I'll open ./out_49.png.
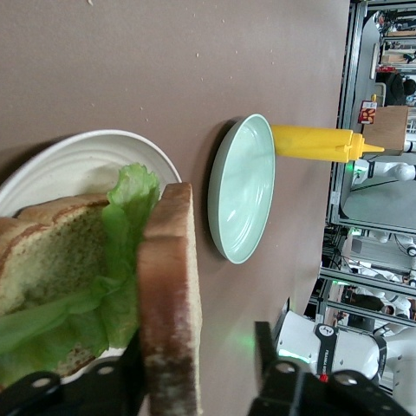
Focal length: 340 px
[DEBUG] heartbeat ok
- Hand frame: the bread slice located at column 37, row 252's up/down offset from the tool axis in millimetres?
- Up by 39 mm
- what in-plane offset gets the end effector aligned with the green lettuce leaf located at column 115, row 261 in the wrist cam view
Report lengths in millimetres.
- Left by 60 mm, then up by 26 mm
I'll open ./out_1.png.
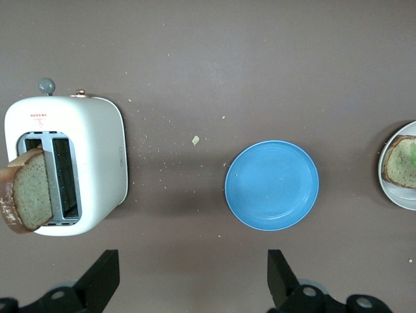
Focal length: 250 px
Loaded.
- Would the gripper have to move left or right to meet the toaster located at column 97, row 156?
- Left
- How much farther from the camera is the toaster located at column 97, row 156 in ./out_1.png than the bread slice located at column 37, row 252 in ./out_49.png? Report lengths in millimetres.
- 221 mm
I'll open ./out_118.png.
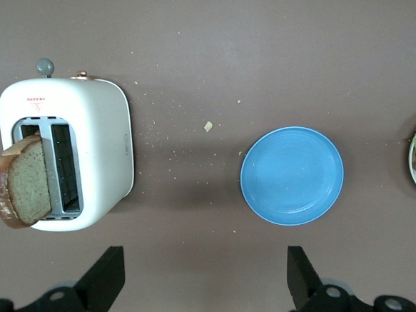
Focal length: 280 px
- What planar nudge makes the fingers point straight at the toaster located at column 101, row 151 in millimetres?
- Left by 170 mm, then up by 35 mm
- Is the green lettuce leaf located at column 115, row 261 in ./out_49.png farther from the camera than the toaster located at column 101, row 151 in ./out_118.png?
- No
